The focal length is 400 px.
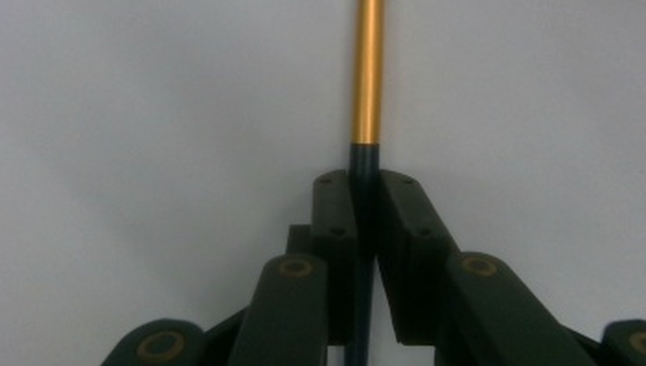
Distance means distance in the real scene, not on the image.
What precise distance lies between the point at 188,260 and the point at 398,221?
7.2 cm

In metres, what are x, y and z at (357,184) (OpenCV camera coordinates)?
(0.008, 0.000, 0.095)

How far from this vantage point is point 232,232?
0.119m

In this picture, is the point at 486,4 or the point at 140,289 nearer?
the point at 486,4

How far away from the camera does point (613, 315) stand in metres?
0.121

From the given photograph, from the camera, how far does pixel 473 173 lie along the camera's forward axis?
0.112 metres

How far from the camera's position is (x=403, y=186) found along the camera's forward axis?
8.8 cm

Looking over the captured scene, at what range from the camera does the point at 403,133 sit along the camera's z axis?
0.358ft

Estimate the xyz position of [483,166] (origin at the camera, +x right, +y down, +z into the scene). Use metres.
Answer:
(0.045, -0.005, 0.111)

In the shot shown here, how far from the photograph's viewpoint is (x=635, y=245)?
116 mm

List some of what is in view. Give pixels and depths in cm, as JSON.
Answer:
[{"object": "paintbrush", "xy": [365, 72], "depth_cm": 10.3}]

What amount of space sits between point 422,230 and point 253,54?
6.6 cm

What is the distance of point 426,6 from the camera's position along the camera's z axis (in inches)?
4.01

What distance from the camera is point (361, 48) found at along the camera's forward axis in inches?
4.00

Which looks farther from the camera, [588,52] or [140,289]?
[140,289]

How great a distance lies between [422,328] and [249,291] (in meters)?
0.063
